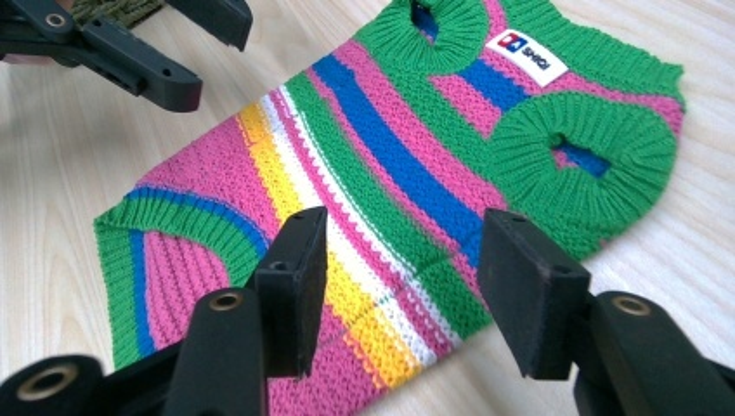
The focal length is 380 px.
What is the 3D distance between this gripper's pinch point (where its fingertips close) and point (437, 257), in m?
0.040

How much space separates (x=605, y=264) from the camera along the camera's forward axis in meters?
0.135

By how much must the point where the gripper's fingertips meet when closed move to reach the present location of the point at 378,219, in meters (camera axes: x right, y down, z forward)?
(-0.004, -0.002, 0.047)

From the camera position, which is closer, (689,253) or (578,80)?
(689,253)

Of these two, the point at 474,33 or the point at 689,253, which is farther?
the point at 474,33

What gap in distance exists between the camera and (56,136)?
0.267m

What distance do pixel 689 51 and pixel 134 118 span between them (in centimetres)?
30.6

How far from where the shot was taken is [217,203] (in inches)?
7.43

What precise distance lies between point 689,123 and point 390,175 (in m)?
0.119

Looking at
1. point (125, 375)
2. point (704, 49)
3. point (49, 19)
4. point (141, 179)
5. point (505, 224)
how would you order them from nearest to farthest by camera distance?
1. point (125, 375)
2. point (505, 224)
3. point (49, 19)
4. point (704, 49)
5. point (141, 179)

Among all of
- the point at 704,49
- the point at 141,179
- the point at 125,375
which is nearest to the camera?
the point at 125,375

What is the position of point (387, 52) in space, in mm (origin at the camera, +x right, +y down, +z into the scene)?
(10, -78, 190)

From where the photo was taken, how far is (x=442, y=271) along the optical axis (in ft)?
0.471

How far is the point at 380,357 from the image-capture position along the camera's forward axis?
135mm

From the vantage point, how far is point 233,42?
0.176 meters

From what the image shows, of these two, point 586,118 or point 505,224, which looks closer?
point 505,224

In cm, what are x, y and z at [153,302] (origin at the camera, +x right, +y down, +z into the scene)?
(-10.1, 4.5, 17.7)

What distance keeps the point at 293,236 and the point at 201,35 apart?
0.245m

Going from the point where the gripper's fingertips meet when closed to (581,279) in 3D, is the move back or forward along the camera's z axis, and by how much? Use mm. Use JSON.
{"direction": "back", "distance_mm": 44}

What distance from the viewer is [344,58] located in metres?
0.203

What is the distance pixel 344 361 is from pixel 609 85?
0.505 feet

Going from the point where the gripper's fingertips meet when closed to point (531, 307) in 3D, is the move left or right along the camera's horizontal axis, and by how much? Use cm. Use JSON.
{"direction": "right", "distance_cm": 2.4}

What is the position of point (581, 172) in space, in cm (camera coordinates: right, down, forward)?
(7.8, -1.3, 13.7)

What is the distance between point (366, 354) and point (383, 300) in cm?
2.0

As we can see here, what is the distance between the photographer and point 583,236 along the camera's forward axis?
0.435 ft

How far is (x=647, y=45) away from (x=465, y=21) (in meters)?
0.081

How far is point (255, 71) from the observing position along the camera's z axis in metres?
0.234
